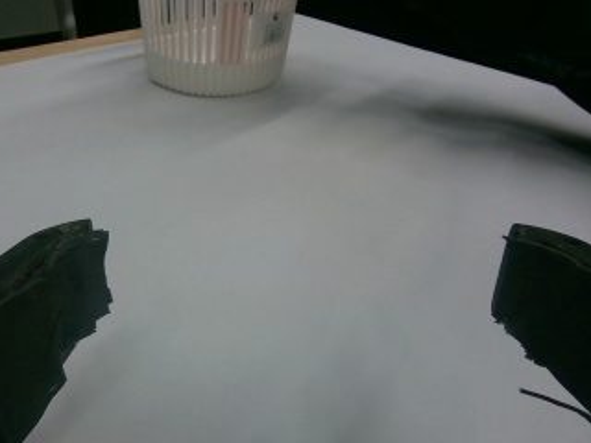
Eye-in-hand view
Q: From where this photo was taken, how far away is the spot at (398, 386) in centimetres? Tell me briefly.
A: The spot at (398, 386) has a depth from the camera of 17.2 centimeters.
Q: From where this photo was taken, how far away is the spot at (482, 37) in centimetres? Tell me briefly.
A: The spot at (482, 37) has a depth from the camera of 38.9 centimeters.
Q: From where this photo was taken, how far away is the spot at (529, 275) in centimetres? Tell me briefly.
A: The spot at (529, 275) has a depth from the camera of 8.4 centimeters.
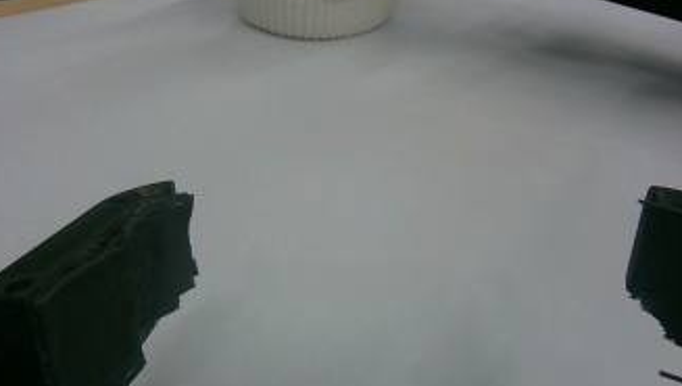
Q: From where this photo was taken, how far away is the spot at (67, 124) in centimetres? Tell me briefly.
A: The spot at (67, 124) has a depth from the camera of 25.9 centimeters.
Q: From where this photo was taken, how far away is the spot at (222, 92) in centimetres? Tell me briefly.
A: The spot at (222, 92) has a depth from the camera of 29.7 centimeters.
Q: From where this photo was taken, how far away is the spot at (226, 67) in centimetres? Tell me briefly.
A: The spot at (226, 67) has a depth from the camera of 32.4 centimeters.
